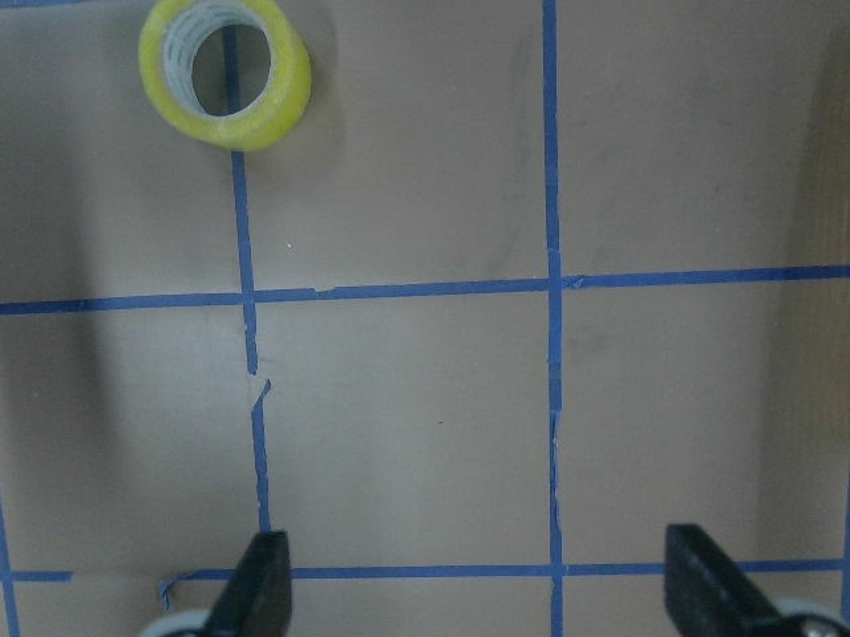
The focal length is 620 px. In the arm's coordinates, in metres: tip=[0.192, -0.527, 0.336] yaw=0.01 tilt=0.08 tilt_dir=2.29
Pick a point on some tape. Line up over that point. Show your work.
Tape: pixel (178, 25)
Going straight down, the gripper lands at: (467, 373)
Error right in the image ≈ -0.196 m
Error up in the image ≈ 0.257 m
Image right, in the arm's axes = (cos(yaw), sin(yaw)) = (cos(0.01), sin(0.01)) = (1.000, 0.010)
Image up, in the arm's axes = (-sin(yaw), cos(yaw)) = (-0.010, 1.000)
Move = error right × image right + error up × image up = -0.196 × (1.000, 0.010) + 0.257 × (-0.010, 1.000) = (-0.199, 0.255) m
New position = tip + move = (0.192, -0.527) + (-0.199, 0.255) = (-0.007, -0.272) m
Distance to move = √((-0.199)² + 0.255²) = 0.323 m
Lined up before the move (within 0.02 m)? 0.323 ≥ 0.02, so no
